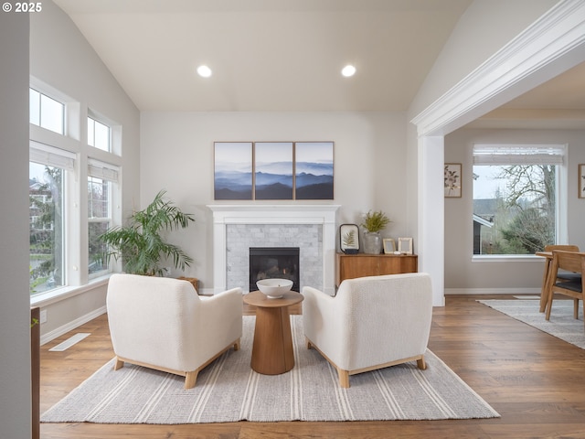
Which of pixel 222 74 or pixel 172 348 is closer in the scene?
pixel 172 348

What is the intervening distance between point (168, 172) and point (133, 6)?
216 centimetres

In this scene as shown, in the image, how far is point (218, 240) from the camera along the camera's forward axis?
187 inches

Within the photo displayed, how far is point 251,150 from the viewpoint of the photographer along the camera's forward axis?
15.8 feet

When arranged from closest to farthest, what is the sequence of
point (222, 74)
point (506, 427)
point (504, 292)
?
point (506, 427), point (222, 74), point (504, 292)

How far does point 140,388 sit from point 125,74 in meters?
3.81

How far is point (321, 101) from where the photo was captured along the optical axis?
15.2 ft

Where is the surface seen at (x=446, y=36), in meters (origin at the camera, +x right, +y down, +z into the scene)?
(1.77, -2.10, 3.61)

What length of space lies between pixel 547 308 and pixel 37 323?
4.73m

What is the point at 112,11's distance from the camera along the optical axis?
3375 mm

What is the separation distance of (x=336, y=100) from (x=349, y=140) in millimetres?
628

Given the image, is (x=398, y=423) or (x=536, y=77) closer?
(x=398, y=423)

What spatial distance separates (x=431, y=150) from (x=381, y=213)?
3.70ft

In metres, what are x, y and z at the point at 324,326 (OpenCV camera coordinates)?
(0.24, 0.82, 2.40)

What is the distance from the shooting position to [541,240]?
16.5ft

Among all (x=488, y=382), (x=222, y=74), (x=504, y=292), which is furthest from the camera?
(x=504, y=292)

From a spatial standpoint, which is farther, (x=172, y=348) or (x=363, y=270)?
(x=363, y=270)

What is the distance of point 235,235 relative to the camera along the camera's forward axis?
479cm

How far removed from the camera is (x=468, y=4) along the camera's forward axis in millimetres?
3236

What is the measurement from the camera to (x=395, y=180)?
16.0 feet

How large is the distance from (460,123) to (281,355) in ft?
10.6

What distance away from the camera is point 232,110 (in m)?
4.79

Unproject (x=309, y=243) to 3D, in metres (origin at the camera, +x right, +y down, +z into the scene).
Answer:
(0.26, 0.37, 4.80)
